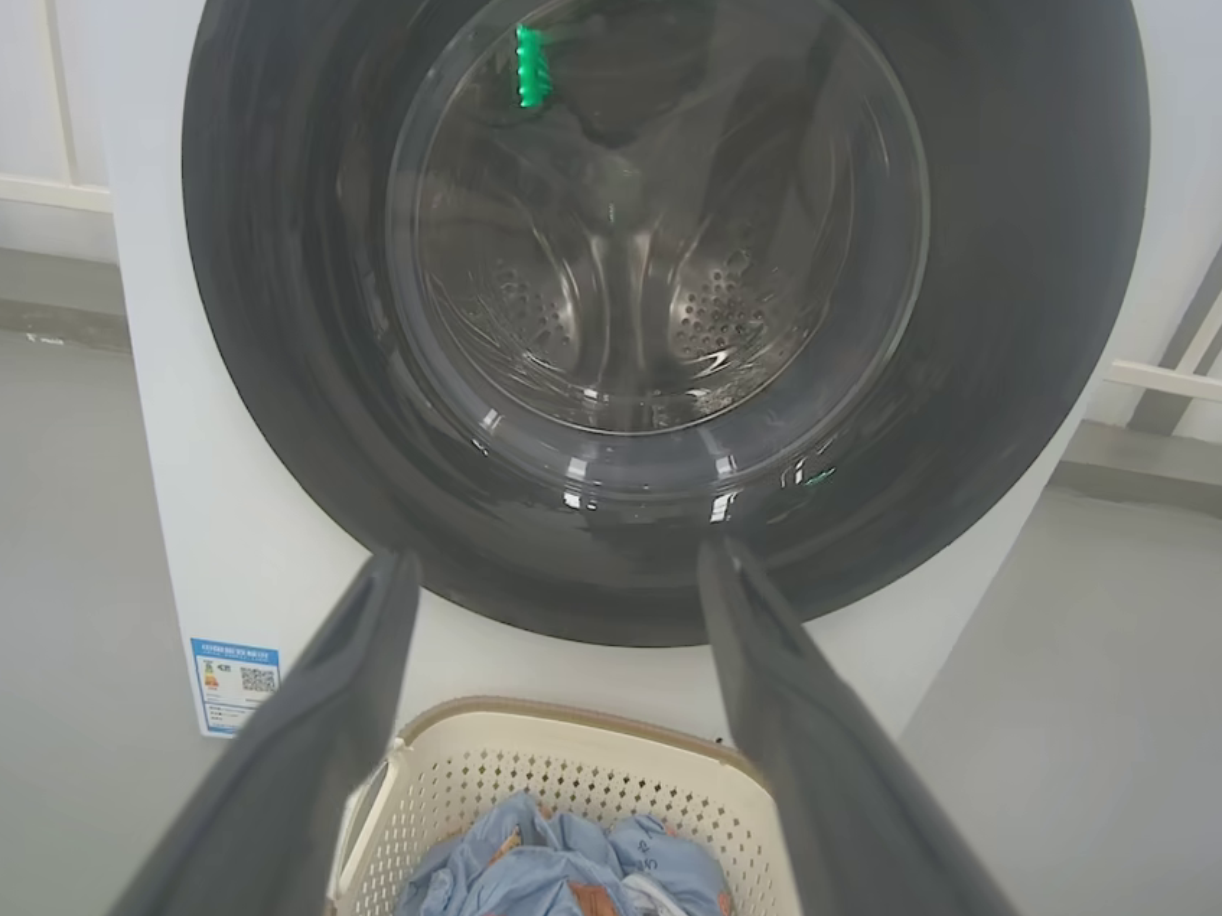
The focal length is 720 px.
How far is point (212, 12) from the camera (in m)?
0.312
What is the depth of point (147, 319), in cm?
41.1
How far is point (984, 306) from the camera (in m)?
0.365
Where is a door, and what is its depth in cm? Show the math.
Position in the image: (305, 292)
Opposite edges: (199, 289), (1124, 289)
Span in pixels = 1124 - 199 = 925 px
Actual span ~ 46.4 cm
Distance from the camera = focal length * actual span / span in pixels = 720 * 46.4 / 925 = 36.1 cm
